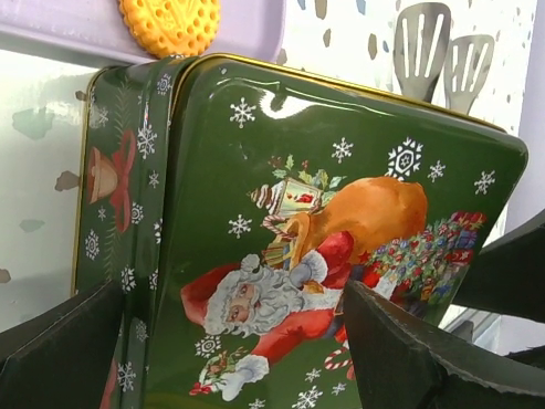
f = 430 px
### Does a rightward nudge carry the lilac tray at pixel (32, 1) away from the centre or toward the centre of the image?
Toward the centre

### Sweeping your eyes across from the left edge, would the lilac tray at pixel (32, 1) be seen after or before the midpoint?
Before

